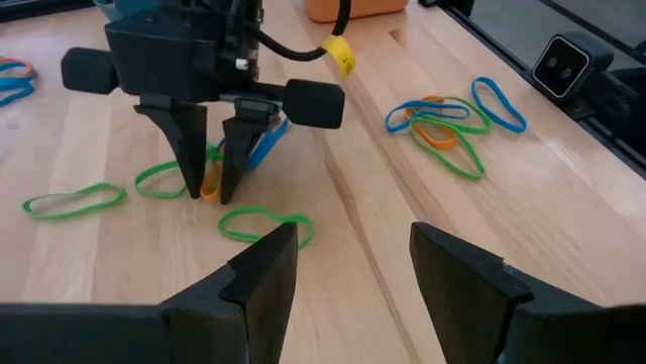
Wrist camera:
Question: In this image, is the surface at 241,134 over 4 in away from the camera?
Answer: yes

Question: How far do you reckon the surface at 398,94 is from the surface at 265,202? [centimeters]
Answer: 17.7

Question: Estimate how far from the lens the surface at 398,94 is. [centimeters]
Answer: 33.3

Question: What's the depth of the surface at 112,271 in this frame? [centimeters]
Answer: 23.1

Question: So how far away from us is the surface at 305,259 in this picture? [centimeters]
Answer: 22.9

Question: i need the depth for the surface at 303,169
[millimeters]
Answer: 279

